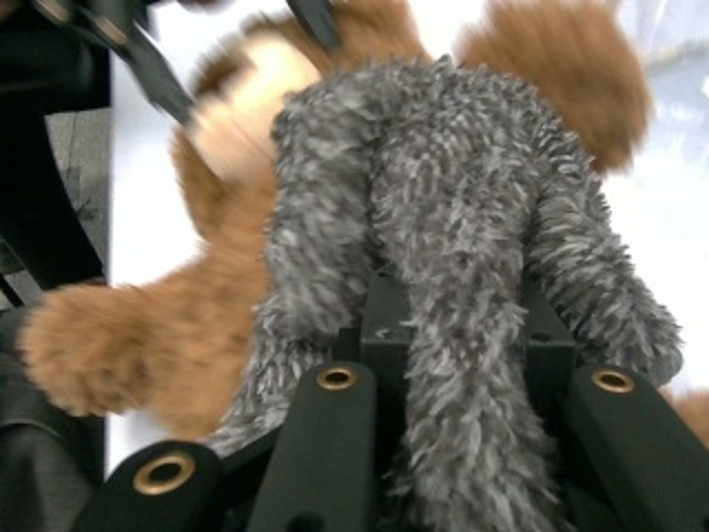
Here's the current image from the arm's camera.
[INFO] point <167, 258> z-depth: 11.5 inches
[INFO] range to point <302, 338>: 3.6 inches
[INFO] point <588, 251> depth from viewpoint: 3.5 inches
